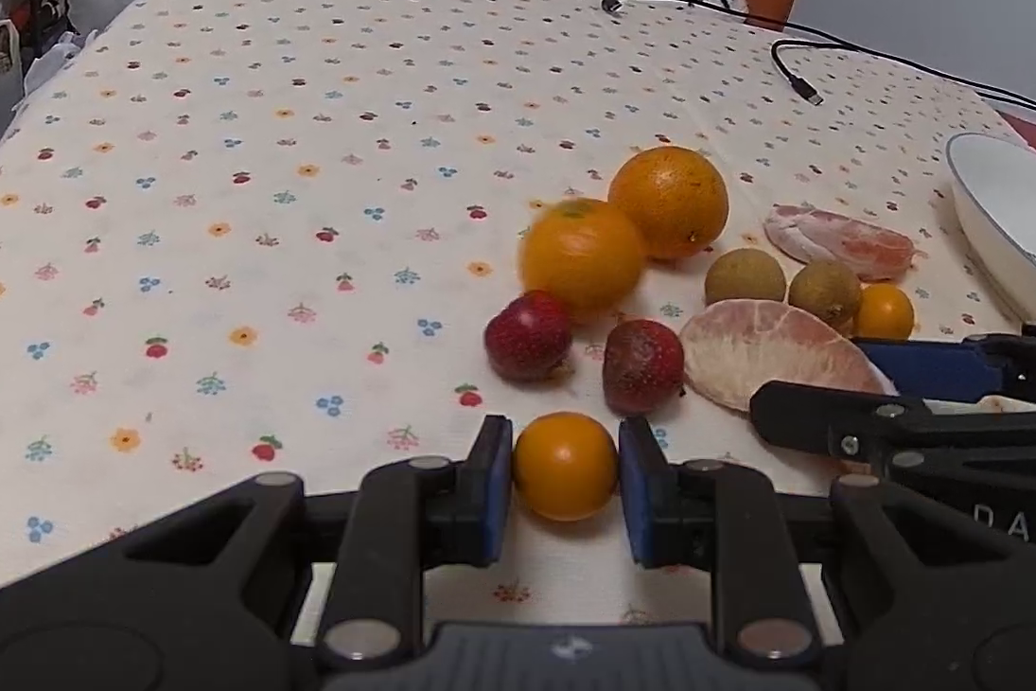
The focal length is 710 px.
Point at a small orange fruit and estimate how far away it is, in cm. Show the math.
Location: (564, 451)
Edge pixels: (564, 412), (564, 521)
Size in the image = 521 - 412 = 109 px
Real size ≈ 2.4 cm
Distance = focal length · real size / size in the image = 710 · 2.4 / 109 = 15.6 cm
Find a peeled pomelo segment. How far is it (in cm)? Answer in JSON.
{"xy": [811, 234], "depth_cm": 27.9}
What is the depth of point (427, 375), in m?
0.19
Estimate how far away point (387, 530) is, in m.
0.08
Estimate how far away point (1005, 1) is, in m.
1.07
